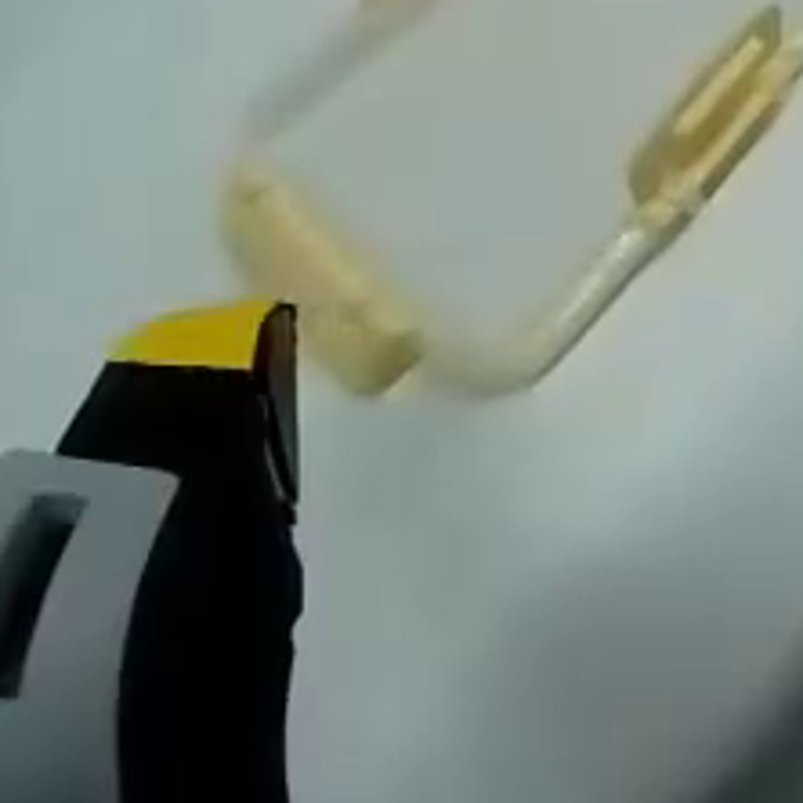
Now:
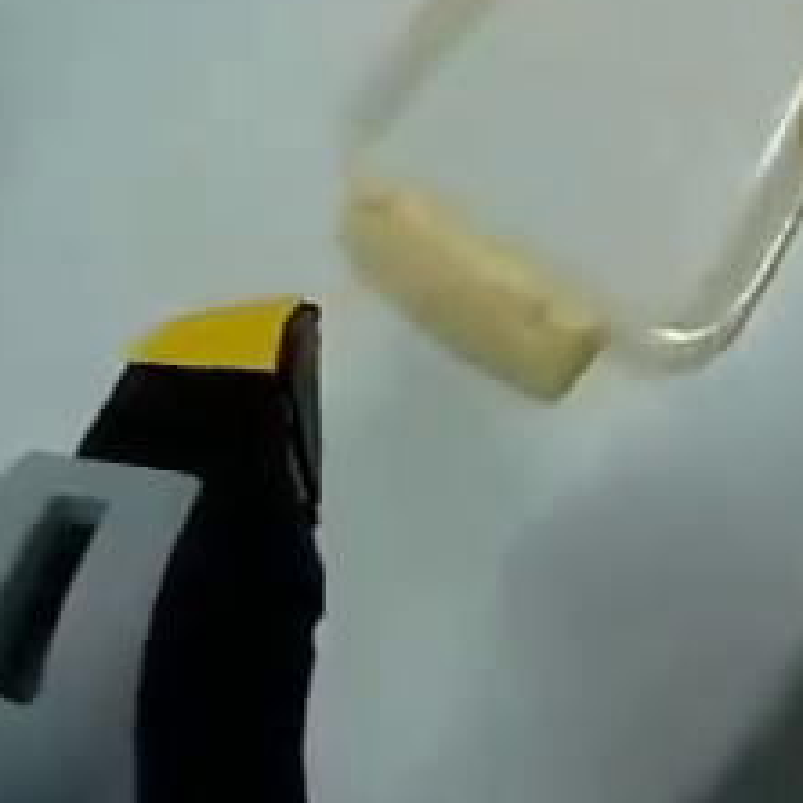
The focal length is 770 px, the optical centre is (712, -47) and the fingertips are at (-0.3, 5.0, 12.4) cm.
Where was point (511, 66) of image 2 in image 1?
[397, 95]
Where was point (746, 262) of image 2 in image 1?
[561, 307]
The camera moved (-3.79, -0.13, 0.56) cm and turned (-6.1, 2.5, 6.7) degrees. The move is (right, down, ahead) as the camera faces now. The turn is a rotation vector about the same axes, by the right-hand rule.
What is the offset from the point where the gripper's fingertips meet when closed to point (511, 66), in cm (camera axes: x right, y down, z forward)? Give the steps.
Match in image 1: (397, 95)
Lens distortion: too large to triangulate
Depth ≈ 19.3 cm
Right of the camera ≈ -5.2 cm
Down from the camera ≈ 2.9 cm
From the fingertips = (right, down, depth) − fingertips = (-5.2, 2.9, 19.3) − (-0.3, 5.0, 12.4) = (-4.9, -2.1, 6.9) cm
Between the fingers? no
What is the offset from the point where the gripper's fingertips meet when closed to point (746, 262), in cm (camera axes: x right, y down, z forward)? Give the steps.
Match in image 1: (561, 307)
Lens distortion: large, but it mostly cancels out here
Corrected for the turn = (561, 307) rotated by (6.1, -2.5, -6.7) degrees = (569, 231)
Shift in x = 569 − 746 = -177 px
Pixels from centre = 569 − 712 = -143 px
Depth = (focal length × move right − pixels from centre × move ahead) ÷ shift = (770 × (-3.79) − (-143) × 0.56) ÷ (-177) = (-2918.3 − (-80.08)) ÷ (-177) = -2838.22 ÷ (-177) = 16.0 cm
Right of the camera ≈ 0.8 cm
Down from the camera ≈ 6.8 cm
From the fingertips = (right, down, depth) − fingertips = (0.8, 6.8, 16.0) − (-0.3, 5.0, 12.4) = (1.1, 1.8, 3.6) cm
Between the fingers? no
